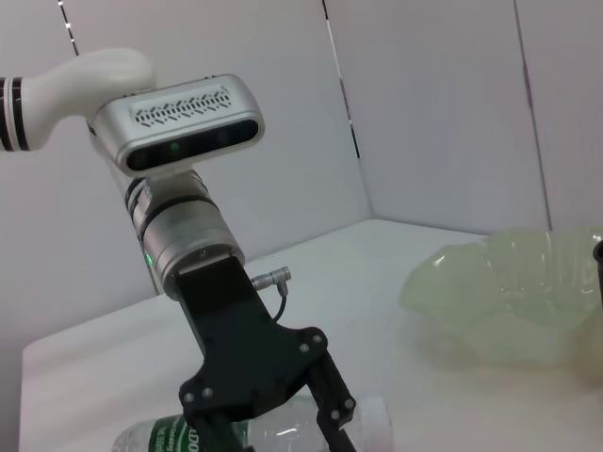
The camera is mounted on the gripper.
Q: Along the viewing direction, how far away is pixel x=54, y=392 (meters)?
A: 0.622 m
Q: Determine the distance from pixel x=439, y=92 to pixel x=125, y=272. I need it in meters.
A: 0.542 m
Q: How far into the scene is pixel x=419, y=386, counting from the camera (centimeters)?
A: 45.1 cm
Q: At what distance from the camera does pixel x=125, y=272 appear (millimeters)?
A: 898 mm
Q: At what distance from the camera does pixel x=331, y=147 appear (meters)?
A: 1.002 m
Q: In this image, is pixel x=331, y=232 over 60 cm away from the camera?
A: yes
